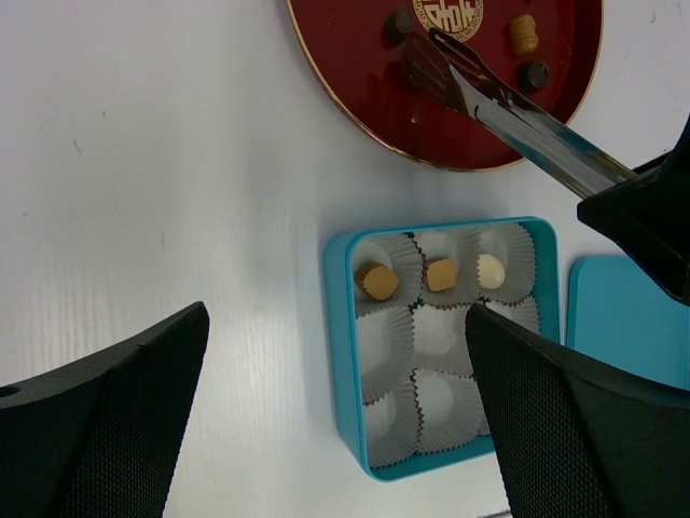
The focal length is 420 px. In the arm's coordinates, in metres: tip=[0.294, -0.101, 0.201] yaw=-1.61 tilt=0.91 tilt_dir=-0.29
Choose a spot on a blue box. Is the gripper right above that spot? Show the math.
Blue box: pixel (343, 356)
Going straight down, the gripper lands at: (263, 284)
Offset right in the picture ≈ 0.054 m
Offset up in the picture ≈ -0.053 m
Picture right, in the arm's axes = (cos(yaw), sin(yaw)) = (cos(-1.61), sin(-1.61)) = (-0.039, -0.999)
Picture up, in the arm's axes = (-sin(yaw), cos(yaw)) = (0.999, -0.039)
Move = offset right × picture right + offset up × picture up = 0.054 × (-0.039, -0.999) + (-0.053) × (0.999, -0.039) = (-0.055, -0.052) m
Target = tip + move = (0.294, -0.101) + (-0.055, -0.052) = (0.239, -0.153) m
Distance to move = √((-0.055)² + (-0.052)²) = 0.076 m
Lined up (within 0.02 m)? 0.076 ≥ 0.02, so no
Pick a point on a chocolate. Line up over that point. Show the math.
Chocolate: pixel (377, 281)
Going straight down, the gripper lands at: (263, 284)
Offset right in the picture ≈ 0.086 m
Offset up in the picture ≈ 0.002 m
Picture right, in the arm's axes = (cos(yaw), sin(yaw)) = (cos(-1.61), sin(-1.61)) = (-0.039, -0.999)
Picture up, in the arm's axes = (-sin(yaw), cos(yaw)) = (0.999, -0.039)
Move = offset right × picture right + offset up × picture up = 0.086 × (-0.039, -0.999) + 0.002 × (0.999, -0.039) = (-0.001, -0.086) m
Target = tip + move = (0.294, -0.101) + (-0.001, -0.086) = (0.293, -0.187) m
Distance to move = √((-0.001)² + (-0.086)²) = 0.086 m
Already lined up (within 0.02 m)? 0.086 ≥ 0.02, so no
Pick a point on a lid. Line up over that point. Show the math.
Lid: pixel (625, 313)
Going straight down, the gripper lands at: (263, 284)
Offset right in the picture ≈ 0.380 m
Offset up in the picture ≈ -0.037 m
Picture right, in the arm's axes = (cos(yaw), sin(yaw)) = (cos(-1.61), sin(-1.61)) = (-0.039, -0.999)
Picture up, in the arm's axes = (-sin(yaw), cos(yaw)) = (0.999, -0.039)
Move = offset right × picture right + offset up × picture up = 0.380 × (-0.039, -0.999) + (-0.037) × (0.999, -0.039) = (-0.052, -0.378) m
Target = tip + move = (0.294, -0.101) + (-0.052, -0.378) = (0.242, -0.479) m
Distance to move = √((-0.052)² + (-0.378)²) = 0.382 m
Already lined up (within 0.02 m)? 0.382 ≥ 0.02, so no
